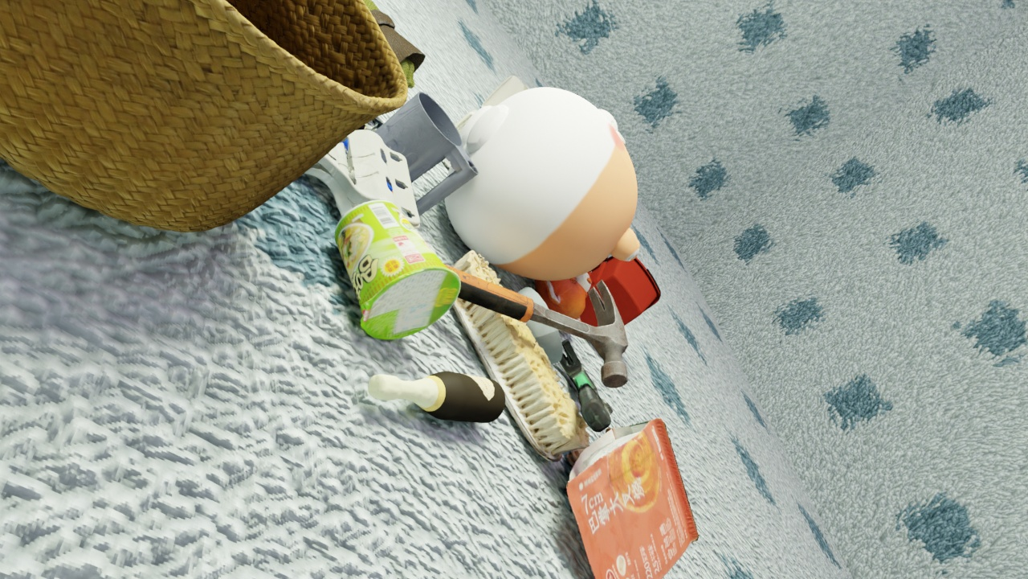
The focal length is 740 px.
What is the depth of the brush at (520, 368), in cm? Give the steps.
Opposite edges: (456, 263), (568, 452)
Physical span across the line of sight ≈ 26.0 cm
Span in the image = √((568 − 456)² + (452 − 263)²) = 220 px
Depth = focal length × physical span ÷ span in the image = 740 × 26.0 ÷ 220 = 87.5 cm
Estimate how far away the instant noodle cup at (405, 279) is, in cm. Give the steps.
Opposite edges: (341, 217), (433, 323)
Physical span across the line of sight ≈ 13.3 cm
Span in the image = √((433 − 341)² + (323 − 217)²) = 140 px
Depth = focal length × physical span ÷ span in the image = 740 × 13.3 ÷ 140 = 70.3 cm
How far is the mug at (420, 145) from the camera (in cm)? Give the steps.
Opposite edges: (403, 105), (450, 194)
Physical span across the line of sight ≈ 12.5 cm
Span in the image = √((450 − 403)² + (194 − 105)²) = 101 px
Depth = focal length × physical span ÷ span in the image = 740 × 12.5 ÷ 101 = 91.6 cm
